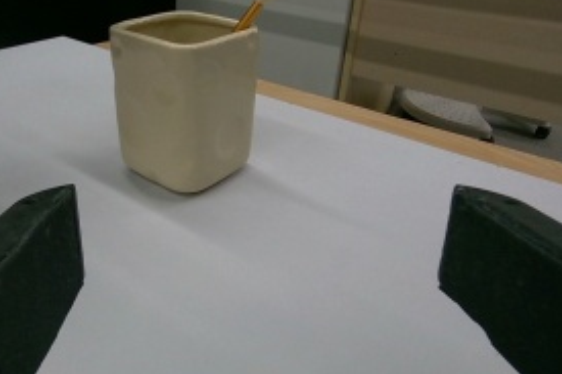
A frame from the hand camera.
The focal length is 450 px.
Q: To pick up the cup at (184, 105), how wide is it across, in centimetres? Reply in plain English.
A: The estimated width of the cup at (184, 105) is 9.4cm.
